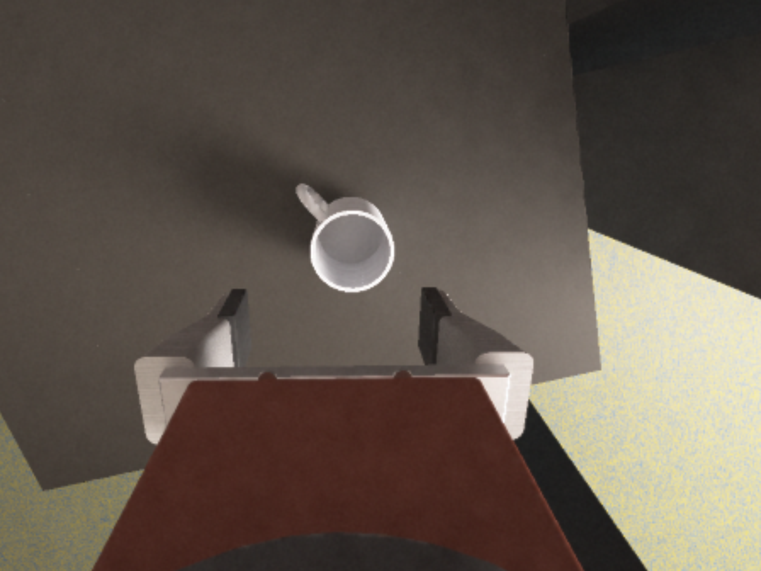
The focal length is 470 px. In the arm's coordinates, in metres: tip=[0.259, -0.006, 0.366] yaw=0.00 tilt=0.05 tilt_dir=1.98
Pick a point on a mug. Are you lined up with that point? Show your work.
Mug: pixel (349, 242)
Spot straight below the gripper: (339, 196)
Error right in the picture ≈ 0.011 m
Error up in the picture ≈ -0.047 m
Picture right, in the arm's axes = (cos(yaw), sin(yaw)) = (cos(0.00), sin(0.00)) = (1.000, 0.000)
Picture up, in the arm's axes = (-sin(yaw), cos(yaw)) = (0.000, 1.000)
Move = error right × picture right + error up × picture up = 0.011 × (1.000, 0.000) + (-0.047) × (0.000, 1.000) = (0.011, -0.047) m
Target = tip + move = (0.259, -0.006) + (0.011, -0.047) = (0.270, -0.053) m
Distance to move = √(0.011² + (-0.047)²) = 0.048 m
Lined up (within 0.02 m)? 0.048 ≥ 0.02, so no
